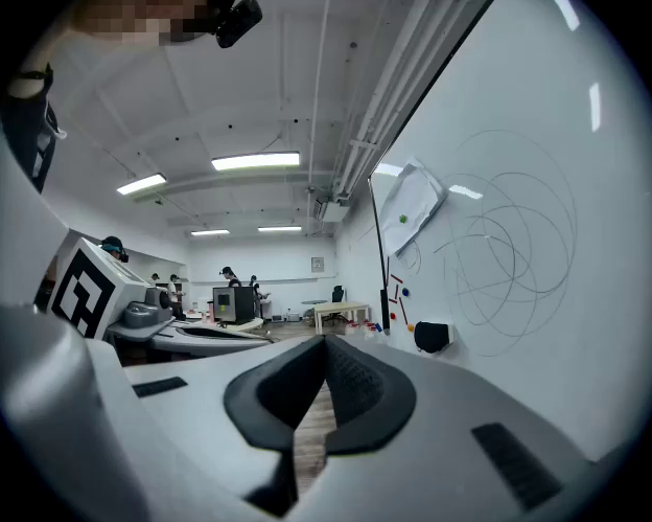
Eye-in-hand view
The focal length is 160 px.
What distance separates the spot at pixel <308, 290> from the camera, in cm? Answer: About 543.0 cm
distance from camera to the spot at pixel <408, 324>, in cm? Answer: About 50.9 cm
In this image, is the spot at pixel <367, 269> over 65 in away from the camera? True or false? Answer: True
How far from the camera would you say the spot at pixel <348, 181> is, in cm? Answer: About 249.3 cm
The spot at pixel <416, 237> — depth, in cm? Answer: About 46.5 cm
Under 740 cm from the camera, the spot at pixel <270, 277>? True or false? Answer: True
